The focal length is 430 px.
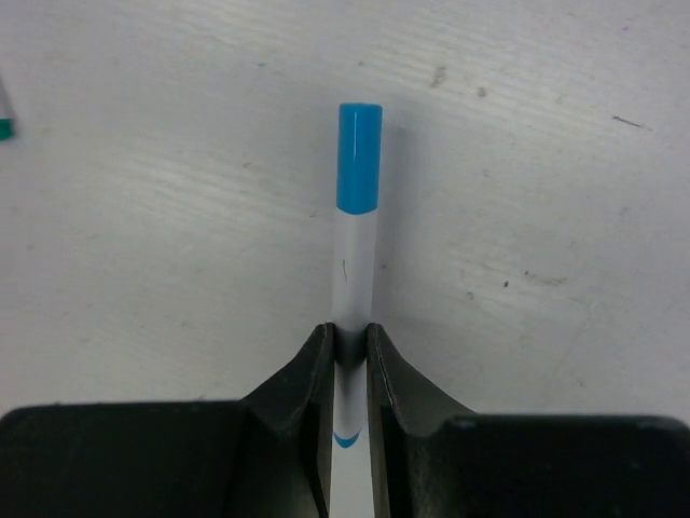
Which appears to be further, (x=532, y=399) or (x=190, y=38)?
(x=532, y=399)

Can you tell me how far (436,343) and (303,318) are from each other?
0.05 metres

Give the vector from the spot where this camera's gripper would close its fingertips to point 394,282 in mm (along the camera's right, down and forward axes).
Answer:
(17, -12, 13)

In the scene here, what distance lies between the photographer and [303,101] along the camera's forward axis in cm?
14.5

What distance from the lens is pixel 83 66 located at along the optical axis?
14.7 cm

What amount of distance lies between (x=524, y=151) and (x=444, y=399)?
9.7cm

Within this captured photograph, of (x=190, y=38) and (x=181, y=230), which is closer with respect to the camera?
(x=190, y=38)

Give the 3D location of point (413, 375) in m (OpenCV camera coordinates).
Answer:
(0.014, 0.025, 0.096)

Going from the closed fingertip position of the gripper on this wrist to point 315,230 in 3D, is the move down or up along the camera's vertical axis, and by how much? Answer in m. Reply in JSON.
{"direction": "up", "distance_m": 0.031}

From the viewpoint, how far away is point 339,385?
14.7cm

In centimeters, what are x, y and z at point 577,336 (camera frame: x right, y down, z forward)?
(8.6, 2.7, 16.2)

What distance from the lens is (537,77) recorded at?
0.14 metres

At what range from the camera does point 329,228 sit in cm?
15.8

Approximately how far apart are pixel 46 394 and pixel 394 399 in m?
0.19

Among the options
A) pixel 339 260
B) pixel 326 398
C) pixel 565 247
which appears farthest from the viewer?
pixel 565 247

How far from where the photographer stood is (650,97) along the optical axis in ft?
0.44

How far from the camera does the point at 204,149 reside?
0.15m

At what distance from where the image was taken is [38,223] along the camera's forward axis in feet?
0.55

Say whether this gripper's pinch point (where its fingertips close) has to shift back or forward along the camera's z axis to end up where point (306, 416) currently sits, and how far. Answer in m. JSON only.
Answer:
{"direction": "back", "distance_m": 0.077}

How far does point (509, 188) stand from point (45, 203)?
176mm

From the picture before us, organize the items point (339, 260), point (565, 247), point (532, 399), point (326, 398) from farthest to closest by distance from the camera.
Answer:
point (532, 399) → point (565, 247) → point (339, 260) → point (326, 398)

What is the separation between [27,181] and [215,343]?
0.315 feet

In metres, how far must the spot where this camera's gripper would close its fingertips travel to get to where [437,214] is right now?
0.05

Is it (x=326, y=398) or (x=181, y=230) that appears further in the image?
(x=181, y=230)

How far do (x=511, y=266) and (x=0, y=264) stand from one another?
20.7 centimetres

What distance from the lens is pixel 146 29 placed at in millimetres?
142

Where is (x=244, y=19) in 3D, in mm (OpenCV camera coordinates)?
(-36, -81, 138)
